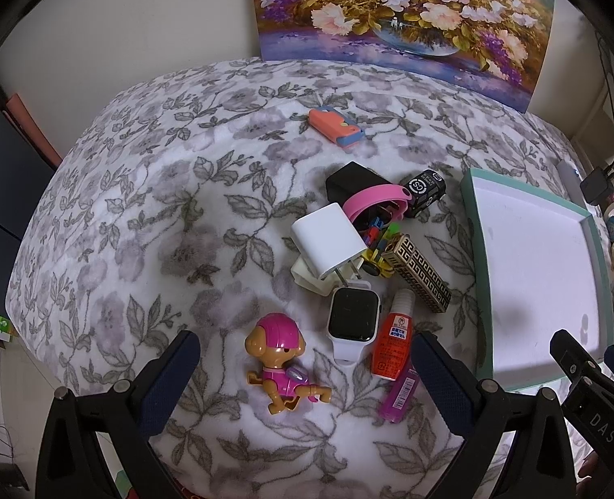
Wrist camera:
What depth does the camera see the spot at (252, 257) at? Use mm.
231 mm

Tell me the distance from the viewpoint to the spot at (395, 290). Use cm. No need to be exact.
21 cm

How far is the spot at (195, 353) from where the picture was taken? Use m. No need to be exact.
0.10 m

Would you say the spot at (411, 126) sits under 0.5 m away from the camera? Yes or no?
Yes

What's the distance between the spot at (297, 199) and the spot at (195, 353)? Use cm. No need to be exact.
19 cm

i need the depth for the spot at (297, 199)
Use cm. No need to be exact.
26 cm

